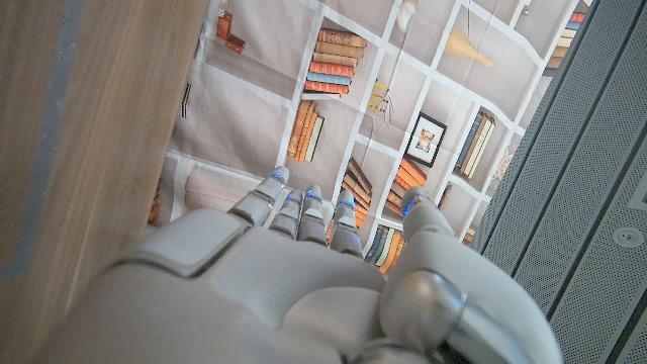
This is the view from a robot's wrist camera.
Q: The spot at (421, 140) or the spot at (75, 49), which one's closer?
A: the spot at (75, 49)
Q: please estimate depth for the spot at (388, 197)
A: 59.9 cm
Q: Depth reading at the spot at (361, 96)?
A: 51.6 cm
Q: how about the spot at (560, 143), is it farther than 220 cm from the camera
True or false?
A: false
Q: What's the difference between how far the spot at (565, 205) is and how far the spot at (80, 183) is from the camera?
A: 82.7 cm
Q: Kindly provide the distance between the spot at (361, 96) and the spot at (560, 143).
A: 137.0 cm
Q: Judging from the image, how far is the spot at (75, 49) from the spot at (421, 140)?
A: 61.2 cm
